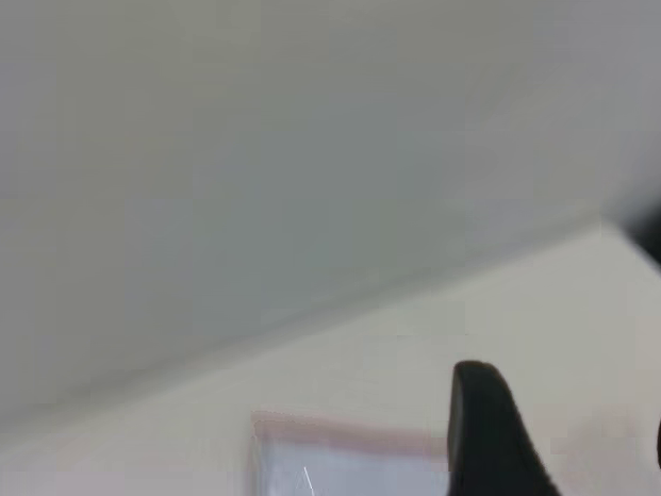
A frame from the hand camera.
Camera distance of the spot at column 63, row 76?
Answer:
Approximately 19.1 in.
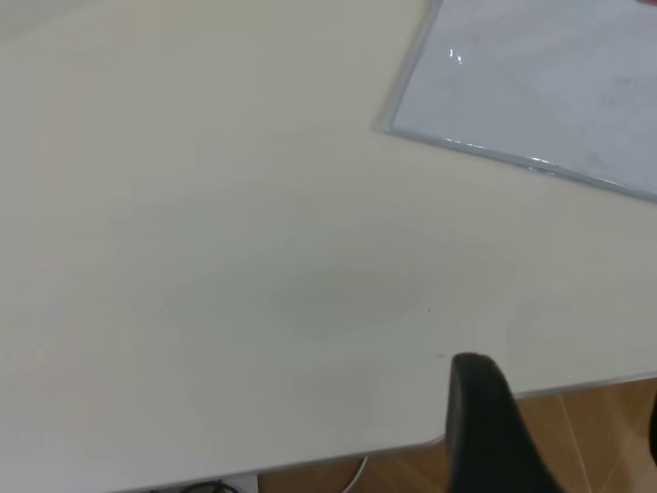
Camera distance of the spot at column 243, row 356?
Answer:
Approximately 19.3 in.
